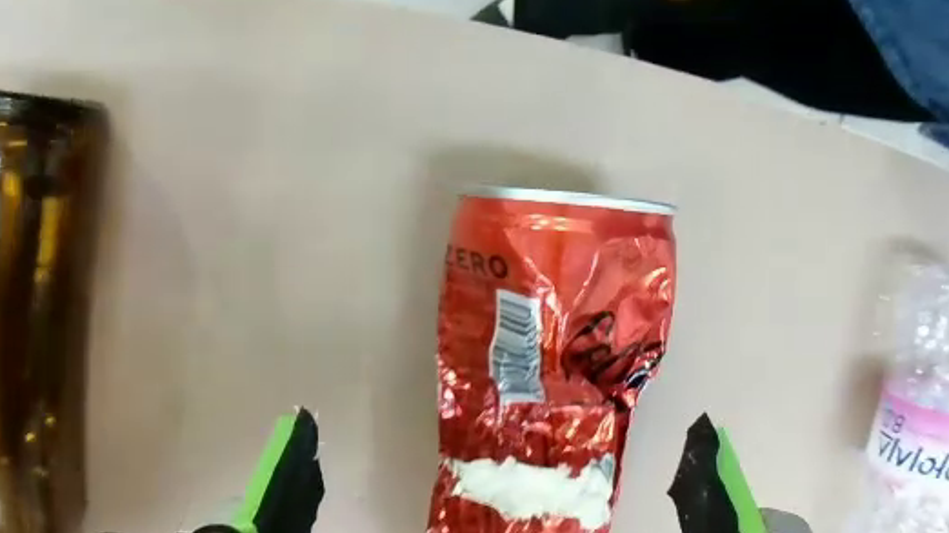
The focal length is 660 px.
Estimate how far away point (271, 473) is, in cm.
11.7
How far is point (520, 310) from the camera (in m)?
0.14
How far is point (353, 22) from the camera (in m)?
0.16
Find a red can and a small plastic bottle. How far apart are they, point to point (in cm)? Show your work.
Red can: at (548, 413), depth ≈ 14.1 cm
Small plastic bottle: at (940, 413), depth ≈ 17.3 cm
Gap in the image plane ≈ 14.3 cm
Depth gap = 17.3 − 14.1 = 3.2 cm
Distance = √(gap in the image plane² + depth gap²) = √(14.3² + 3.2²) = 14.7 cm
